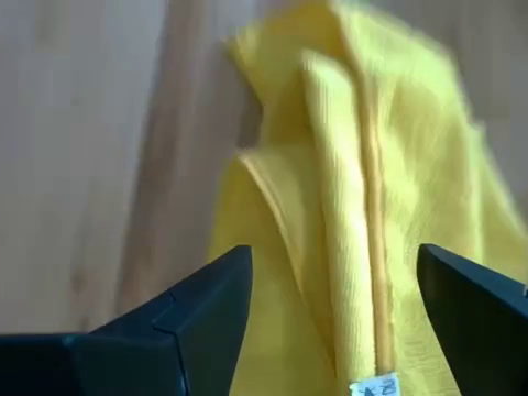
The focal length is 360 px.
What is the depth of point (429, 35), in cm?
20.2
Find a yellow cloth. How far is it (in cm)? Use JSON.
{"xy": [366, 179], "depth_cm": 14.3}
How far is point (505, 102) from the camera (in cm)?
19.9
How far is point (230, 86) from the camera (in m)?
0.178
